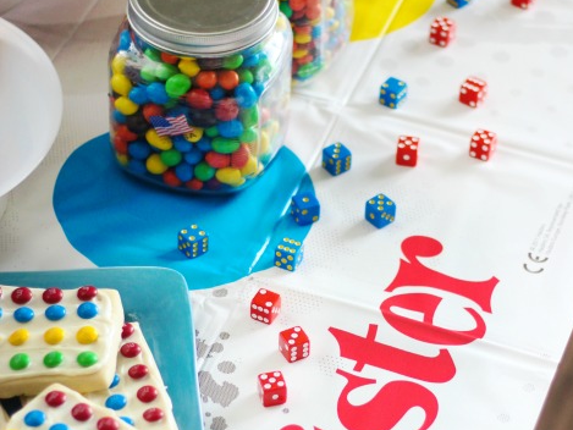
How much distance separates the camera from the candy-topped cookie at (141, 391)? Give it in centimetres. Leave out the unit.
100
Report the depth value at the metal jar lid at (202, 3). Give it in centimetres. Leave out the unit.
110
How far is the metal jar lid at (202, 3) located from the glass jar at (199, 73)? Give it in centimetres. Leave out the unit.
5
